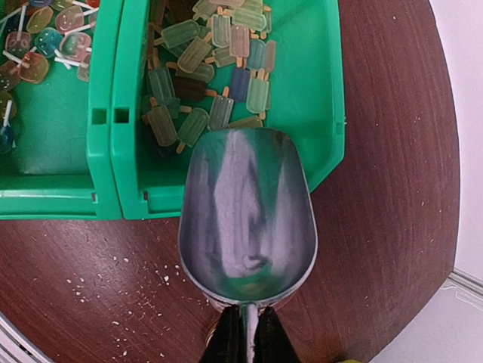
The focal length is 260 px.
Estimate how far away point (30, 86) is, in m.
0.13
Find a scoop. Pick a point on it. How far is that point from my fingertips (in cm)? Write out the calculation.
Where the fingertips would meet: pixel (249, 317), depth ≈ 9.2 cm
Scoop: pixel (249, 251), depth ≈ 9.3 cm
Ahead = object depth - fingertip depth = 9.3 - 9.2 = 0.1 cm
Right of the fingertips ≈ 0.0 cm
Down from the fingertips ≈ -2.8 cm
Total distance = √(ahead² + right² + down²) = √(0.1² + 0.0² + (-2.8)²) = 2.8 cm
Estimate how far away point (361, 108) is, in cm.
25.4
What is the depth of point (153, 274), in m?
0.21
